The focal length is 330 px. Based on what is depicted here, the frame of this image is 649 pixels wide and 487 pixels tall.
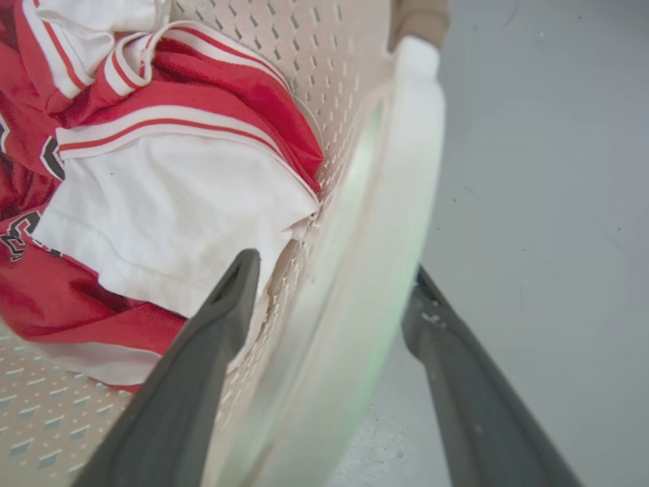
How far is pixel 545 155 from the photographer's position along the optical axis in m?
0.237

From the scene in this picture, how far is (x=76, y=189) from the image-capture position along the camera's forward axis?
0.187 m

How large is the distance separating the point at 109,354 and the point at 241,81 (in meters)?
0.177

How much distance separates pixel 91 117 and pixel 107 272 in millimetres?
91

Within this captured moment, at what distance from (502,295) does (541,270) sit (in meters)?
0.033

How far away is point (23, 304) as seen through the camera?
19.0 centimetres

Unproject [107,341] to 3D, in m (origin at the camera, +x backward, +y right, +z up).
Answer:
(-0.187, -0.123, -0.056)

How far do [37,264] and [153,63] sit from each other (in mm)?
135

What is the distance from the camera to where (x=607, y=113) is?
0.776 ft

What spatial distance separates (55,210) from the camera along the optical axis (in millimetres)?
184

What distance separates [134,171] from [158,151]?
0.018m

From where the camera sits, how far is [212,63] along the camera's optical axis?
0.631 feet

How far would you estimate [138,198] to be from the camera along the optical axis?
18.5 centimetres

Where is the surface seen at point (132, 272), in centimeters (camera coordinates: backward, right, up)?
(-18.4, -10.7, -1.6)

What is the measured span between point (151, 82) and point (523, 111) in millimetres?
245

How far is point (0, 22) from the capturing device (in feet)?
0.648

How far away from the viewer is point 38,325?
189 mm

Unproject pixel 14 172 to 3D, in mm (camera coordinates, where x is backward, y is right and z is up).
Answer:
(-199, -193, 44)
